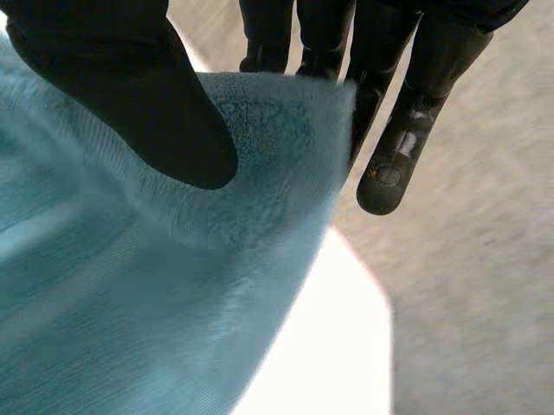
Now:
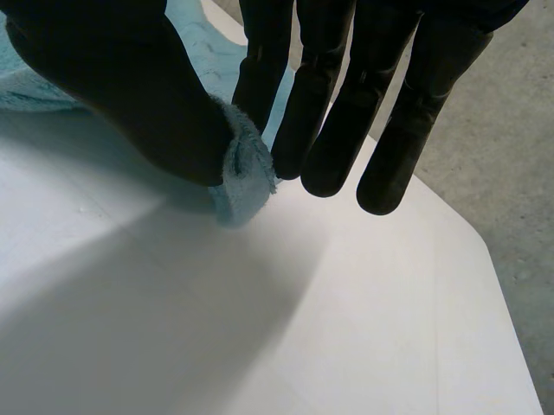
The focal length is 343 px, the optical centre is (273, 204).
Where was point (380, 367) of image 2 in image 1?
out of view
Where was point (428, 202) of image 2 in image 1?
[343, 268]
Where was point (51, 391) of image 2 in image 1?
out of view
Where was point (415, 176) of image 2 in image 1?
[338, 238]
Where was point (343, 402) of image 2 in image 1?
out of view
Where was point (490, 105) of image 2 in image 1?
[410, 188]
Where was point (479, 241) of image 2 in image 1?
[385, 308]
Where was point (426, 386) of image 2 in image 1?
out of view
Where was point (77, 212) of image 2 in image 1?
out of view
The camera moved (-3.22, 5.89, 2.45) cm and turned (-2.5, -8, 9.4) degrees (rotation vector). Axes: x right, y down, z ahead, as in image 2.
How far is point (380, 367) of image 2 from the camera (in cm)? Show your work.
In image 1: out of view, so can't triangulate
Estimated depth ≈ 20.9 cm
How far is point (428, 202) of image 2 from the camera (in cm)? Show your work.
In image 1: (343, 268)
Lens distortion: small
Without the rotation = (343, 268) rotated by (2.5, 8, -9.4) degrees = (403, 238)
Parallax in y = 238 − 202 = 36 px
Pixels from centre = 238 − 204 = 34 px
Depth = (focal length × move down − pixels from centre × move ahead) / parallax = (343 × 5.89 − 34 × 2.45) / 36 = (2020.27 − 83.3) / 36 = 1936.97 / 36 = 53.8 cm
